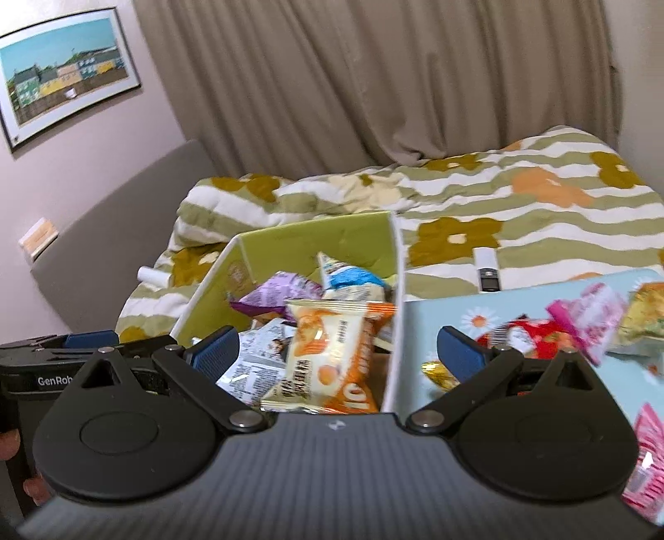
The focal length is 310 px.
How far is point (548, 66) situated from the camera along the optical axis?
0.91 m

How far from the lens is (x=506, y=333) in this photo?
260mm

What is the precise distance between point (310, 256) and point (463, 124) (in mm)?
1092

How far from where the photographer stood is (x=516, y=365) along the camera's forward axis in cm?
7.4

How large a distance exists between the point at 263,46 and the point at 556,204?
132.0 centimetres

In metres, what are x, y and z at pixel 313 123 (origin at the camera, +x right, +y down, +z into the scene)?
(-0.104, -0.619, 1.367)

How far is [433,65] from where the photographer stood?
3.303 feet

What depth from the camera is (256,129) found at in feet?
4.69

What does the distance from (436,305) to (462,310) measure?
3.9cm

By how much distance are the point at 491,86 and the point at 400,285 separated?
1227 mm

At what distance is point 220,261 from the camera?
1.386 ft

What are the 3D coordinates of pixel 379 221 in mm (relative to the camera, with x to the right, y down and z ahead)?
(60, -46, 419)

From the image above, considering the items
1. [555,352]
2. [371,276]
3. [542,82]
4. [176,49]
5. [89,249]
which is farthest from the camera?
[176,49]

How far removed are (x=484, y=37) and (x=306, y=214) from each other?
3.458ft

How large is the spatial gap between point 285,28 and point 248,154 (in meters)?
0.68

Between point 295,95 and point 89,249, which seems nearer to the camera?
point 89,249

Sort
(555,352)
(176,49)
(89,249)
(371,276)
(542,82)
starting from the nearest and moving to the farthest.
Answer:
(555,352) → (371,276) → (89,249) → (542,82) → (176,49)

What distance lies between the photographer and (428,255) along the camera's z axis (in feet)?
2.54

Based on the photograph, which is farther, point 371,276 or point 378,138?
point 378,138

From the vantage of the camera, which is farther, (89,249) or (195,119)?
(195,119)

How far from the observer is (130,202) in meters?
1.02

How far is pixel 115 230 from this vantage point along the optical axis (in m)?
0.94

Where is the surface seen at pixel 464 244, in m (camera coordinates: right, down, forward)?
(0.334, -0.026, 0.757)
